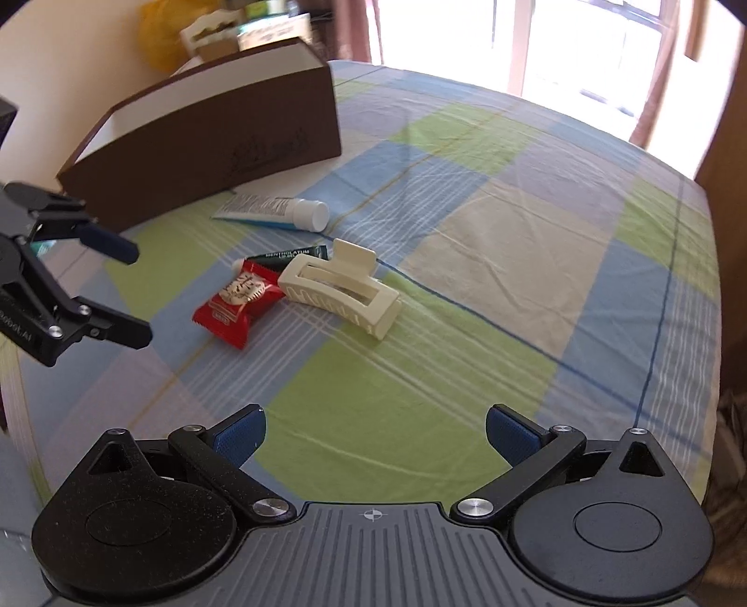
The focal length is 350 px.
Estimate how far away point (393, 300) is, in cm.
23.0
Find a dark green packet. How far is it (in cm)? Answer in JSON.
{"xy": [276, 262], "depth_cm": 28.1}
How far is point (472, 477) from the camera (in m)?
0.188
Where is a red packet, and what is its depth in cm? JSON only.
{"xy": [229, 313], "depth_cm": 23.6}
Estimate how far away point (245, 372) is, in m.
0.237
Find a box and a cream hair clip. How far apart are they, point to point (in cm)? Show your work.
Box: at (232, 121), depth ≈ 30.1 cm
Cream hair clip: at (341, 285), depth ≈ 24.4 cm
Difference in the image plane ≈ 22.5 cm
Depth difference = 30.1 - 24.4 = 5.7 cm
Total distance = √(difference in the image plane² + depth difference²) = √(22.5² + 5.7²) = 23.2 cm
